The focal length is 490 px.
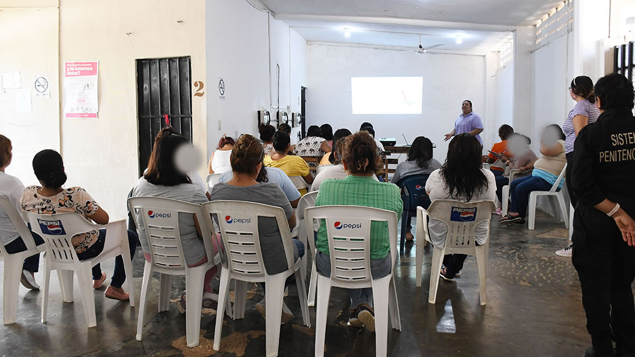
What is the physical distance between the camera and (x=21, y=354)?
8.40 ft

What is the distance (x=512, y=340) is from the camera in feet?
8.68

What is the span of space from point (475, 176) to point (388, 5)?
16.2ft

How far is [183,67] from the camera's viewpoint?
561 centimetres

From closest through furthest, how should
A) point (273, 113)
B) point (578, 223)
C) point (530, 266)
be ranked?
point (578, 223)
point (530, 266)
point (273, 113)

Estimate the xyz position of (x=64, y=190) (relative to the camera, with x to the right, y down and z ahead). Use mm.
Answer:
(-1486, 71, 2881)

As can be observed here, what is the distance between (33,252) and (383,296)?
224 centimetres

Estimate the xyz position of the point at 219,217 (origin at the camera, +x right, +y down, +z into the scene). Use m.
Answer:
(-0.49, 0.20, 2.47)

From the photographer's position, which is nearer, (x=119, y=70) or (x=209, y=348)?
(x=209, y=348)

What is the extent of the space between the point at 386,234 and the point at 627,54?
3521mm

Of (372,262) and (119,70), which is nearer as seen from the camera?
(372,262)

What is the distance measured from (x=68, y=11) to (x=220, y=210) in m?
4.70

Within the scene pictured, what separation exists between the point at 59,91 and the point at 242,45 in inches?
91.6

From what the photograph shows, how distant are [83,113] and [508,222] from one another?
5.23 metres

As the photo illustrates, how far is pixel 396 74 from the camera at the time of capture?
11441 millimetres

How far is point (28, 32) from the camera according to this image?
19.3 feet

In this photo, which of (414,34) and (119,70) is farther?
(414,34)

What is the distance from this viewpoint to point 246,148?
100 inches

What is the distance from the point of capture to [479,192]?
3.19 meters

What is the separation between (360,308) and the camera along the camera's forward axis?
2.73 meters

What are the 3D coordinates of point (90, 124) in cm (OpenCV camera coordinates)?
(-274, -65, 592)

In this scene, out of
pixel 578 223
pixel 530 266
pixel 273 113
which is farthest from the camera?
pixel 273 113

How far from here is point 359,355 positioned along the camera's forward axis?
2.49 meters
